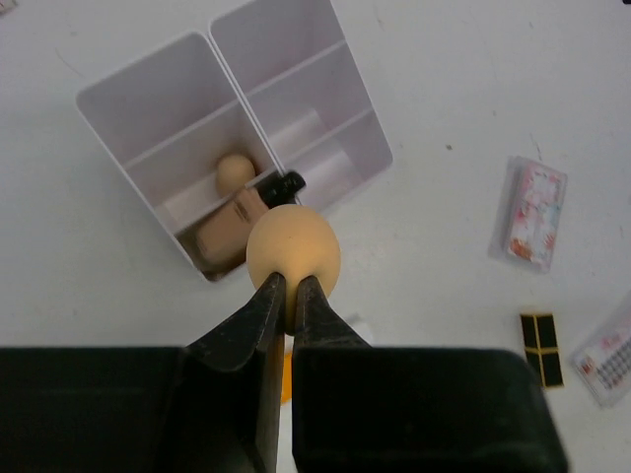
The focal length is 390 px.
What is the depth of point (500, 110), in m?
0.44
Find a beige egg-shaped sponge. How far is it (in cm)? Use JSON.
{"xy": [235, 168], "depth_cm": 32.8}
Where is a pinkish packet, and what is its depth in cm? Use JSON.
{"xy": [530, 238], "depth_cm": 40.9}
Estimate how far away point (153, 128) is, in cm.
32.1
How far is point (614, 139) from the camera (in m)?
0.46
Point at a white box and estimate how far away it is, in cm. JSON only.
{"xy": [272, 91], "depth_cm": 29.2}
